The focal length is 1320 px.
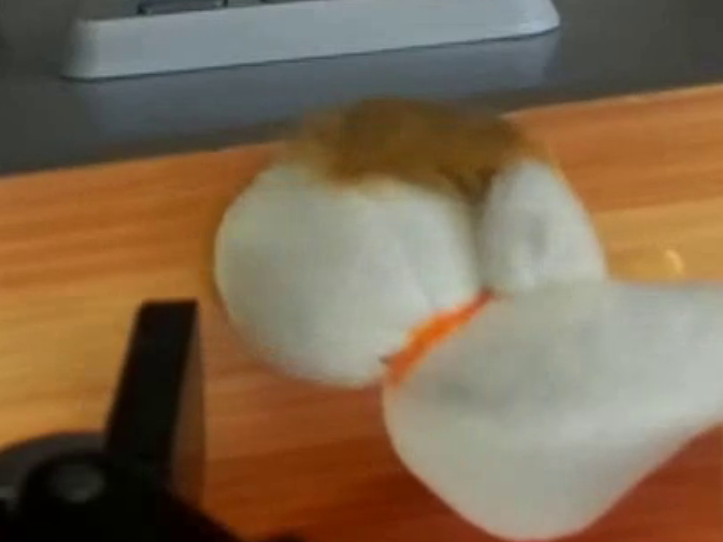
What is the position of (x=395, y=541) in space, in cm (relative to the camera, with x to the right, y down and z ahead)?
(0.5, 4.0, 19.7)

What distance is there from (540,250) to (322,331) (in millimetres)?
28

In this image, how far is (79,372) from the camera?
18.6 cm

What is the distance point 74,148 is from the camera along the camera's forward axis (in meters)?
0.191

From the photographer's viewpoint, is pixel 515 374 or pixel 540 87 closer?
pixel 515 374

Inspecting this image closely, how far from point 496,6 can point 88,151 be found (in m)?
0.106

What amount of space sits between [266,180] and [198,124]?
40 millimetres

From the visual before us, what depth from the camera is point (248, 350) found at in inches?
7.28

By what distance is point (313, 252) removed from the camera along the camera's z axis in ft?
0.509

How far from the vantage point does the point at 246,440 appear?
190mm

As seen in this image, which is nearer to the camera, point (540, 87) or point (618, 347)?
point (618, 347)

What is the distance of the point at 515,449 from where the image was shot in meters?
0.143

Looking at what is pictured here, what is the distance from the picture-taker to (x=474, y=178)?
0.153 metres

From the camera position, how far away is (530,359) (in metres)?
0.142

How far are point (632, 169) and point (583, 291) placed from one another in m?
0.041

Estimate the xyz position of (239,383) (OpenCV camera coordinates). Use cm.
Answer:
(-1.7, 1.6, 18.7)

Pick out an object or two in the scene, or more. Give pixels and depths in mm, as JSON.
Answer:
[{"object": "toy", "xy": [585, 383], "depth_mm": 141}]
